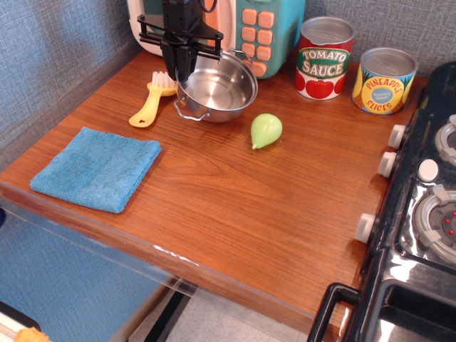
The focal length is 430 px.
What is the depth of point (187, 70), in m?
0.50
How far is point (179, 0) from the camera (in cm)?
44.5
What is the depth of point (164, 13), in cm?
46.3
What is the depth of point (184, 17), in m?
0.46
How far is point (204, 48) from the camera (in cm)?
48.5
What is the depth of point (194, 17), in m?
0.48
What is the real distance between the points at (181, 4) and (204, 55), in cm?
6.4
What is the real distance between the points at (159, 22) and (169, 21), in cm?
2.4
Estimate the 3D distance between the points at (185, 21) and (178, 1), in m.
0.02
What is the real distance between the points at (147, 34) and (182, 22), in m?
0.06
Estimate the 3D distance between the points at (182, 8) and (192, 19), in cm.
2.3
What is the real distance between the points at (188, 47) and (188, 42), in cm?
0.8
